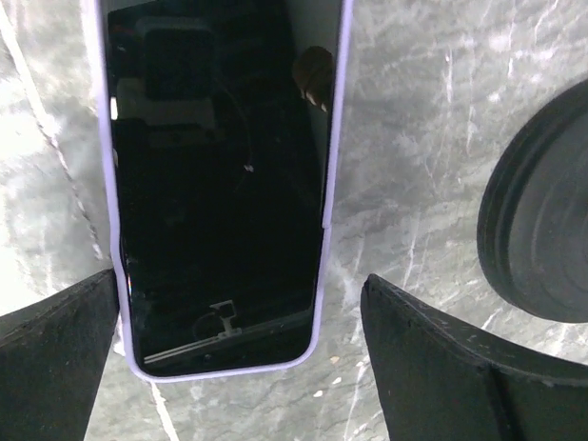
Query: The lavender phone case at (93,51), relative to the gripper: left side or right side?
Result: left
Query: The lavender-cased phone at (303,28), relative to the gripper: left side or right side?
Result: right
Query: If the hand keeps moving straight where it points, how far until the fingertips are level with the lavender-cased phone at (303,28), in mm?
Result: 49
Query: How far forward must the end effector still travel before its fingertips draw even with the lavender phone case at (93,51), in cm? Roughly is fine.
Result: 4
